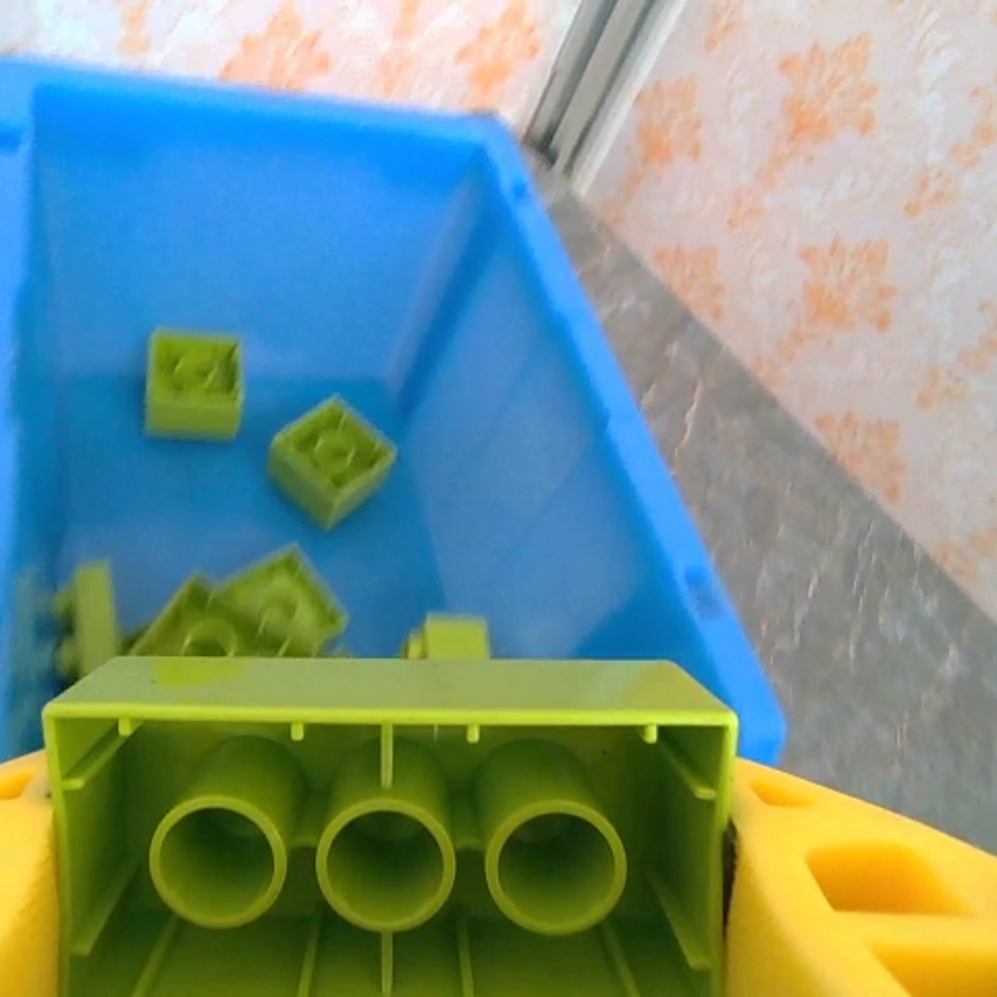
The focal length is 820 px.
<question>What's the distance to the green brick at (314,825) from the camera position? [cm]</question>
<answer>8.4 cm</answer>
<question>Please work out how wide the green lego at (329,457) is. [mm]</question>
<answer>38 mm</answer>
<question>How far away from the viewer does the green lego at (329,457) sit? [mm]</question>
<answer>287 mm</answer>
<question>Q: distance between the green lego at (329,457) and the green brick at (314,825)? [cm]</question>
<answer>21.0 cm</answer>
